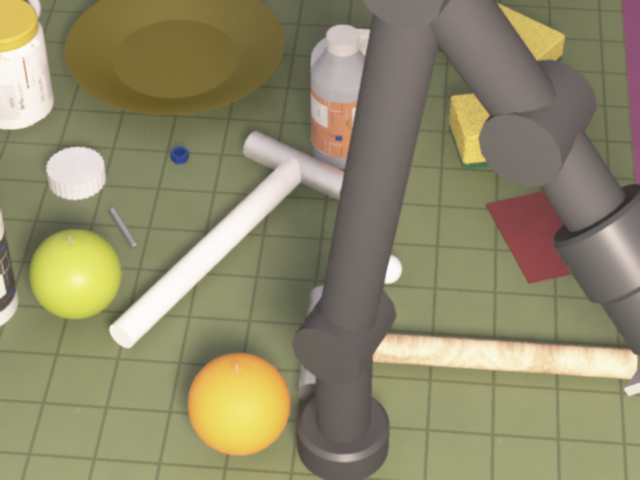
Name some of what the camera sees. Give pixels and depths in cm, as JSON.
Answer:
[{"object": "cap", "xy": [76, 173], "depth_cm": 148.1}, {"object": "hammer", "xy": [229, 230], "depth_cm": 141.8}]

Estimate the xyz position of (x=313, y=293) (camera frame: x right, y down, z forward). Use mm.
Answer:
(-6, 46, 1366)

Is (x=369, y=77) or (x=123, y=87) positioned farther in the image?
(x=123, y=87)

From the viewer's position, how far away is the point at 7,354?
1.347m

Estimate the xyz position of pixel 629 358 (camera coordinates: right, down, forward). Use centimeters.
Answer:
(25.6, 9.8, 131.0)

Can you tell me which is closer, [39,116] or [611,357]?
[611,357]

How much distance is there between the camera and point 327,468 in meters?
1.237

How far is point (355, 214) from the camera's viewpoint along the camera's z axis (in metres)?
1.052

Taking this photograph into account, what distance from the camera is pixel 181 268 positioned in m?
1.383

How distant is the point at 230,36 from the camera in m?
1.650

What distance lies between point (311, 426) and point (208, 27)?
56.7 centimetres

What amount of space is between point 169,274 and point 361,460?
26.2cm

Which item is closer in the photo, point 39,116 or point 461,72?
point 461,72

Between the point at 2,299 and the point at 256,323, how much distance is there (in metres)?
0.219

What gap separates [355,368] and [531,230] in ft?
1.182

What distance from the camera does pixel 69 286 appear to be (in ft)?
4.349

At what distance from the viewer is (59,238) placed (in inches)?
52.96

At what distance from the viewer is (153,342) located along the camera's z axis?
1356 millimetres
